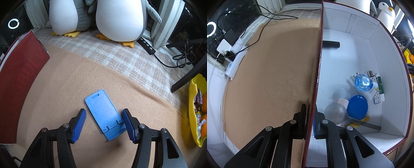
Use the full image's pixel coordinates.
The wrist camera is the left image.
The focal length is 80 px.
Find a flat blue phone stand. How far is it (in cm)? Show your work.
Position in the image: (104, 115)
Edges: (95, 120), (115, 108)
Size in the image = √((115 − 95)² + (120 − 108)²) = 23 px
Physical size ≈ 3.6 cm
Depth = focal length × physical size / size in the image = 80 × 3.6 / 23 = 12.5 cm
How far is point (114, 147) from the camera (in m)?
0.10
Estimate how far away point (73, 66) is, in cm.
15.5
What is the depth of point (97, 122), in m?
0.12
